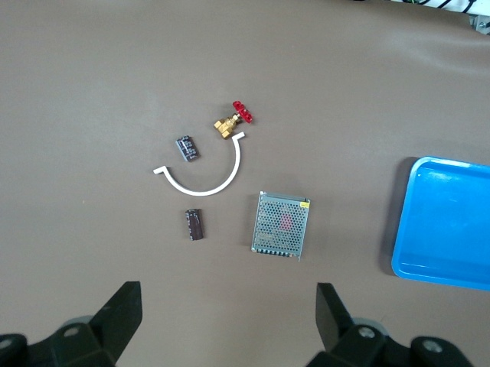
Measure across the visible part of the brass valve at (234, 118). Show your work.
Actual span ~ 7.0 cm
Opposite edges: (219, 132), (245, 109)
Apparent span = sqrt((245 - 219)**2 + (132 - 109)**2) = 35 px
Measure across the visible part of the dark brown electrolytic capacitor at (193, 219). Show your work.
Actual span ~ 6.3 cm
Opposite edges: (192, 209), (196, 239)
Apparent span = sqrt((196 - 192)**2 + (239 - 209)**2) = 30 px
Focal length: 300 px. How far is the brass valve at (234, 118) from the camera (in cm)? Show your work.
Distance from the camera = focal length * actual span / apparent span = 300 * 7.0 / 35 = 60.0 cm
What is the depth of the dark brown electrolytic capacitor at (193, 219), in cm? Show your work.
Distance from the camera = focal length * actual span / apparent span = 300 * 6.3 / 30 = 63.0 cm
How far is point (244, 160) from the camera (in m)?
0.62
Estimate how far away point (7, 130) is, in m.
0.60
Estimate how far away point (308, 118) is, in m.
0.62
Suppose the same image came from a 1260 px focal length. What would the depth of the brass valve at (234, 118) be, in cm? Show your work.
Distance from the camera = focal length * actual span / apparent span = 1260 * 7.0 / 35 = 252.0 cm
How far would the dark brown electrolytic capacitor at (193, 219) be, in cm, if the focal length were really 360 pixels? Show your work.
Distance from the camera = focal length * actual span / apparent span = 360 * 6.3 / 30 = 75.6 cm
